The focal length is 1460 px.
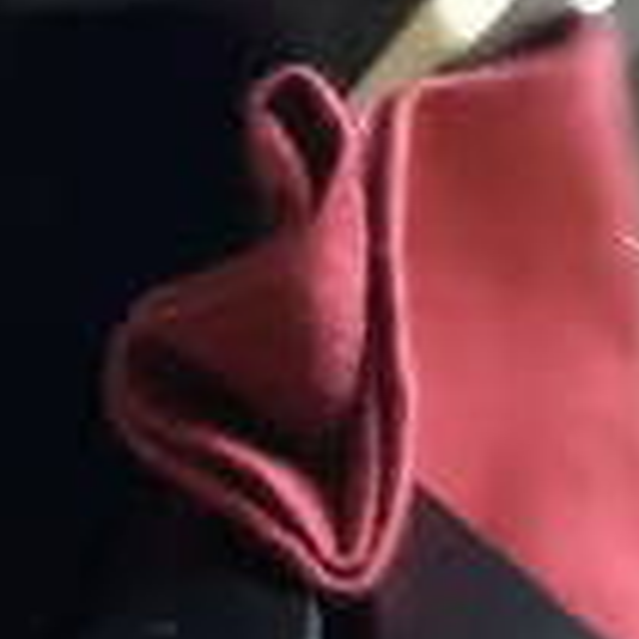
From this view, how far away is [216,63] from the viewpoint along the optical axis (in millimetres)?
199

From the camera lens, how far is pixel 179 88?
0.20 meters

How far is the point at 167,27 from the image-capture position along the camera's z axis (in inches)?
7.53

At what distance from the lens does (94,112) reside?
18.9cm

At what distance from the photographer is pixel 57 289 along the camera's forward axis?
19.6 cm

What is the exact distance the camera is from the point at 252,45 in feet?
0.66

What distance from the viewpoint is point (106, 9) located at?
7.25 inches

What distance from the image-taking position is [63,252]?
7.66 inches

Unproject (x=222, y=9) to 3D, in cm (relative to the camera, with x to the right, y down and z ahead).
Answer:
(-1.3, -4.2, 19.6)

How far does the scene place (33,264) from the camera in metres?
0.19
